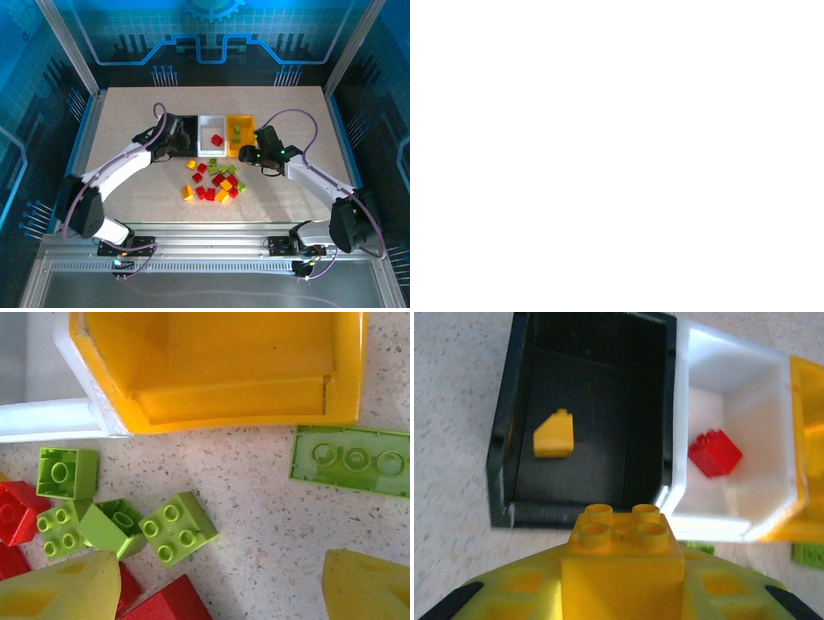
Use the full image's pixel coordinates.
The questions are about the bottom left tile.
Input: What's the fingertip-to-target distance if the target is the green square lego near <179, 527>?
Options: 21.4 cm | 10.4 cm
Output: 10.4 cm
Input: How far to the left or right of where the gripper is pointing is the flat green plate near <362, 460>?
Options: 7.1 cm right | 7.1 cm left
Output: 7.1 cm right
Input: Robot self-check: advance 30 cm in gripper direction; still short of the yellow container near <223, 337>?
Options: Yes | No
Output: No
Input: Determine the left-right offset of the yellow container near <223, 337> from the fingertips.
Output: 0.3 cm right
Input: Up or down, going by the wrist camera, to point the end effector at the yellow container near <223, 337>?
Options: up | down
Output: up
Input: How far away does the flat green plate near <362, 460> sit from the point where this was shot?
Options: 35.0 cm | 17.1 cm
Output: 17.1 cm
